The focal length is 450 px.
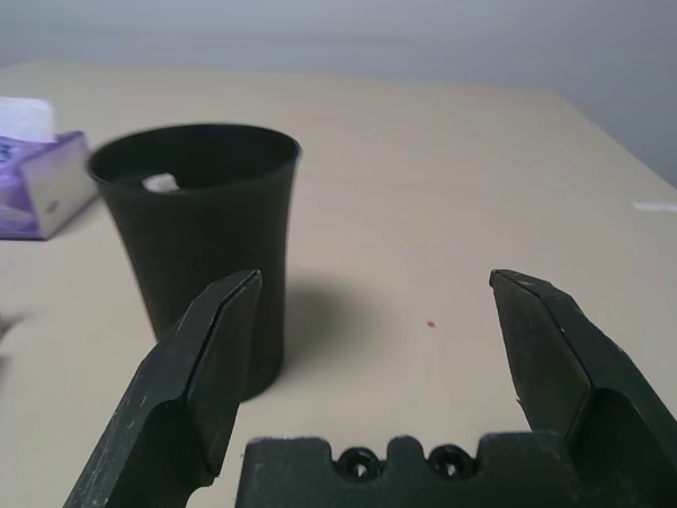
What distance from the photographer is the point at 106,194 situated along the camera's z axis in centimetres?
14.9

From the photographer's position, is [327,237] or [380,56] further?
[380,56]

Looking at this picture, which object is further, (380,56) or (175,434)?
(380,56)

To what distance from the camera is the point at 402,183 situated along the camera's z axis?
44.9cm

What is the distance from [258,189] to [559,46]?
134.9 centimetres

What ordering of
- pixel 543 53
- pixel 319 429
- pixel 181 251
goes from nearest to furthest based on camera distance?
pixel 181 251, pixel 319 429, pixel 543 53

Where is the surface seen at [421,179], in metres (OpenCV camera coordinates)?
(0.086, -0.076, 0.457)

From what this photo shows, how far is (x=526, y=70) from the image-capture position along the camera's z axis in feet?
4.129

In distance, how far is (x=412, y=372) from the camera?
0.756 feet

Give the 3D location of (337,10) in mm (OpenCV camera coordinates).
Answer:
(-3, -691, 1244)

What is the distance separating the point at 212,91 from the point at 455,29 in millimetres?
781

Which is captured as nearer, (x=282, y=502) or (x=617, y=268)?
(x=282, y=502)

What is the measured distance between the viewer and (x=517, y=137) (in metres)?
0.598

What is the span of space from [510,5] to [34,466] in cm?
137.6

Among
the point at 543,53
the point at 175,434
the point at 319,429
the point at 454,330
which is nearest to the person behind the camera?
the point at 175,434

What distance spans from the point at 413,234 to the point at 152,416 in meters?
0.302

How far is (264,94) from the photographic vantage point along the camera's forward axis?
779 millimetres

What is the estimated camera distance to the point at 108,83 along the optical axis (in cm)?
82.9

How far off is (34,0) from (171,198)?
1.706 m

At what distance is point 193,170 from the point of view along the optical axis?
0.687 feet

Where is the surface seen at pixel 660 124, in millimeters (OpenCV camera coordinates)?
(933, -375, 1285)

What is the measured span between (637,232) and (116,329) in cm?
40.0

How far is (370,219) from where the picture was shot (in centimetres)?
37.8
